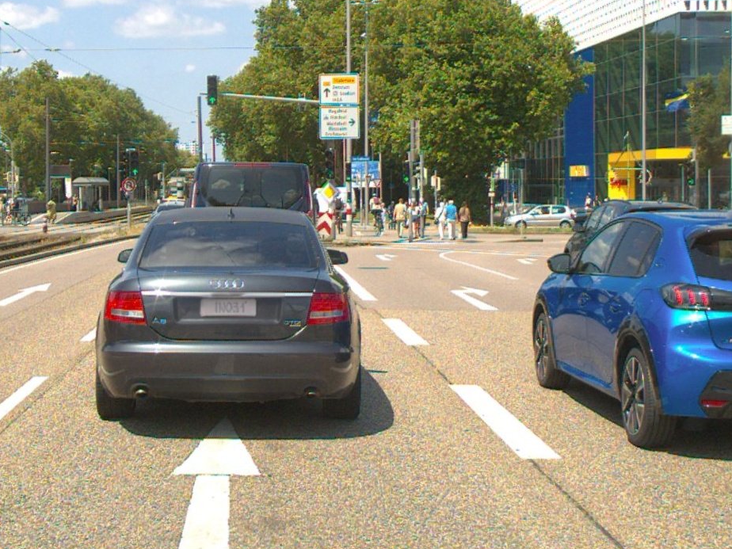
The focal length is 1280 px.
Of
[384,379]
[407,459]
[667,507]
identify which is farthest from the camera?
[384,379]

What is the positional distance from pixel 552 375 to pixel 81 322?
6.62m

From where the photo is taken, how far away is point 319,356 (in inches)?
321

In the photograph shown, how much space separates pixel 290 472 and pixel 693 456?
7.65 ft

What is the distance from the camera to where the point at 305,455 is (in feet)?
25.6

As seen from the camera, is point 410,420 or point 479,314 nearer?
point 410,420

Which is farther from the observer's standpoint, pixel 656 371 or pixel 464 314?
pixel 464 314

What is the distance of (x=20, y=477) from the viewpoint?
6.96 meters

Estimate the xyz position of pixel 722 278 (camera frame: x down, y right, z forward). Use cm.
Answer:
(2, 205, 756)

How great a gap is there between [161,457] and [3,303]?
38.0 ft

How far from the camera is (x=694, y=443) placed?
7.58m

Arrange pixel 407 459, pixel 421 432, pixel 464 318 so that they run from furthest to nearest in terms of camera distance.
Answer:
pixel 464 318 → pixel 421 432 → pixel 407 459

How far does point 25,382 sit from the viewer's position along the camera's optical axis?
10576 mm

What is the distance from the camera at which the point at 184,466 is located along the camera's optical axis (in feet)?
24.1

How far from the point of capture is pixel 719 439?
7.71m

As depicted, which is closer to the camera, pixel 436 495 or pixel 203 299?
pixel 436 495

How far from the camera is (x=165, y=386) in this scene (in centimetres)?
798

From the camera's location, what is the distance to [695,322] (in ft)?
24.6

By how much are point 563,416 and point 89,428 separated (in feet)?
11.1

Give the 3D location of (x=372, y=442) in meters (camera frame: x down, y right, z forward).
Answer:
(1.02, 0.04, 8.28)

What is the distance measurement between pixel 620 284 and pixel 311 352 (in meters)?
2.31

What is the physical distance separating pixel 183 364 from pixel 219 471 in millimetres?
688

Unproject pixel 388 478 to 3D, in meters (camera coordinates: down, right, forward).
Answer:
(1.10, 0.12, 7.32)
